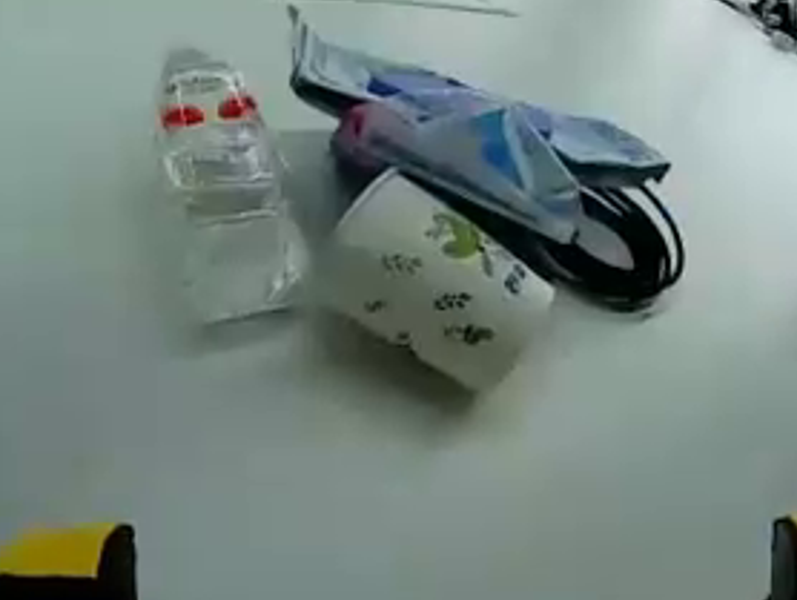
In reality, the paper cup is 2 in wide.
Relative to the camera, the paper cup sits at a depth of 8 in.
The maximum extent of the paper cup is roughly 3 in.
